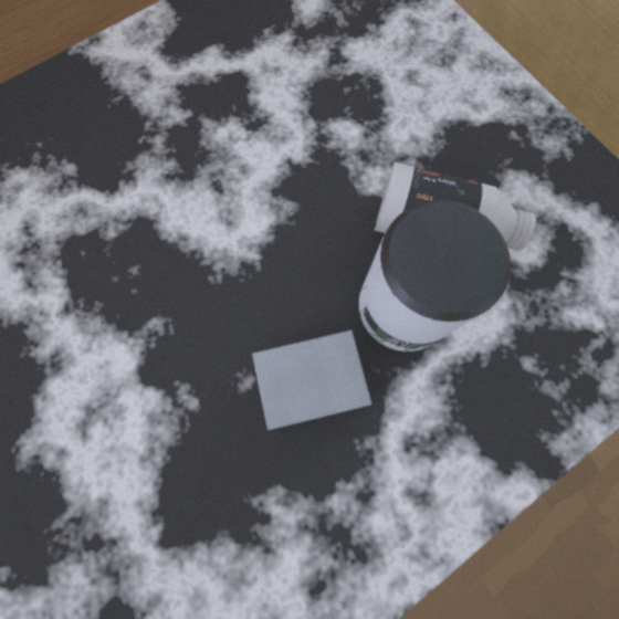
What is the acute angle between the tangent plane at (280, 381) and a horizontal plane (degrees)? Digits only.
0
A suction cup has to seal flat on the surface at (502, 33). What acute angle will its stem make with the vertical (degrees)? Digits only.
90
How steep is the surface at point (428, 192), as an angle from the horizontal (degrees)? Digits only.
9
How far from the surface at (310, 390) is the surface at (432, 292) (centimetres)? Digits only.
11
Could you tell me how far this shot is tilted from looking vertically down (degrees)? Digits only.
15
